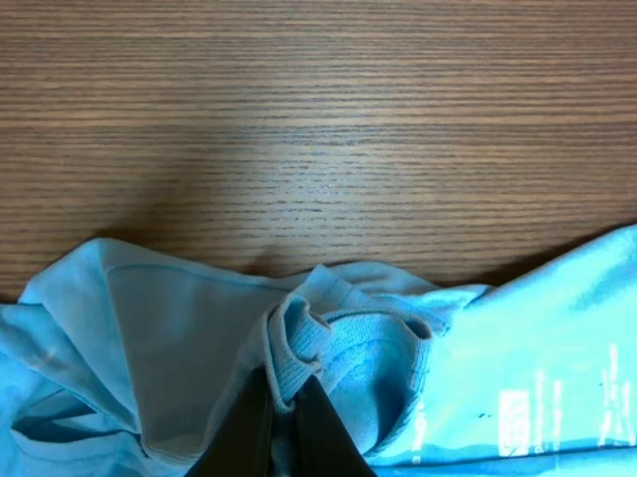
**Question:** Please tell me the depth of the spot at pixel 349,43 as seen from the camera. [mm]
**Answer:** 218 millimetres

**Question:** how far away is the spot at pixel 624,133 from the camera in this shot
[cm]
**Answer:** 25.2 centimetres

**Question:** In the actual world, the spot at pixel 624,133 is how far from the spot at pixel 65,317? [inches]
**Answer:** 12.1 inches

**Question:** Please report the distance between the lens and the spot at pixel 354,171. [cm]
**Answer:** 22.5 centimetres

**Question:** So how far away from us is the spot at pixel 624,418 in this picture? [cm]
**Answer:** 25.8 centimetres

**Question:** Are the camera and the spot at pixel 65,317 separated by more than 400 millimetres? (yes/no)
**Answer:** no

